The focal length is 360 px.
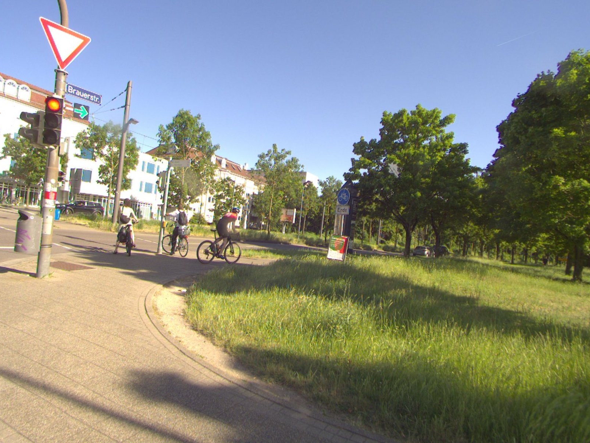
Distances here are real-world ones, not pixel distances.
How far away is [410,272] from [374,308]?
21.0 feet

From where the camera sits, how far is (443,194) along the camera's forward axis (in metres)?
24.9

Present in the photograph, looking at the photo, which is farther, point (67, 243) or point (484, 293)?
point (67, 243)

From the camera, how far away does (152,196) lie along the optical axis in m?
63.5

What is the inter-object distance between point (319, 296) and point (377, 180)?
19571mm

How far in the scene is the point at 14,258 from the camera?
8.10 meters

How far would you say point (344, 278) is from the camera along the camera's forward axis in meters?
9.18

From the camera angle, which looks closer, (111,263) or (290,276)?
(290,276)

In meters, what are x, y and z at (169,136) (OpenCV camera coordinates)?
(-8.37, -5.45, 23.87)

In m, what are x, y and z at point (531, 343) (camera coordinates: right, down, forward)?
(3.57, 1.78, 5.66)

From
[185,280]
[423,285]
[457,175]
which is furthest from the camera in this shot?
[457,175]

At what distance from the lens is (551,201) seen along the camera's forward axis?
1658cm

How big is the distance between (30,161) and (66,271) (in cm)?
3904

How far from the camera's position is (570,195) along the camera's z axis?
51.5 feet

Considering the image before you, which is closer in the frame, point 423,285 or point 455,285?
point 423,285

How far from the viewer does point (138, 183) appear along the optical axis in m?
60.6

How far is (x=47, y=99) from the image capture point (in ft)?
19.8

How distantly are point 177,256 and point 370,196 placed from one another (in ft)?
64.9

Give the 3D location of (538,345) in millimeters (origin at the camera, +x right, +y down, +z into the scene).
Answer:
(3681, 1811, 5676)

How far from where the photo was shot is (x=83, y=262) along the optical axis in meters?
8.90

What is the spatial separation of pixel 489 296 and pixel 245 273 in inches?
286

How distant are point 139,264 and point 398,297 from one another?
6.66m

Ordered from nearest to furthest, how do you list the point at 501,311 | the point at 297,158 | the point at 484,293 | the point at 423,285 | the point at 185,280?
the point at 185,280 < the point at 501,311 < the point at 423,285 < the point at 484,293 < the point at 297,158
